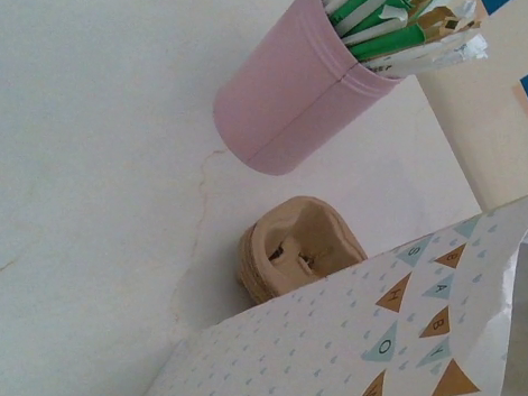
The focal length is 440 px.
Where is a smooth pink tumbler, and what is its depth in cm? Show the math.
Position in the image: (300, 88)
Edges: (255, 49), (333, 134)
Span in pixels = sqrt((333 - 255)^2 + (134 - 49)^2) = 115 px
Real span ≈ 9.6 cm
Distance from the camera = focal length * real span / span in pixels = 440 * 9.6 / 115 = 36.7 cm
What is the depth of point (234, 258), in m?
0.38
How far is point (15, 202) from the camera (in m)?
0.28
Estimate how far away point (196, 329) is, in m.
0.34
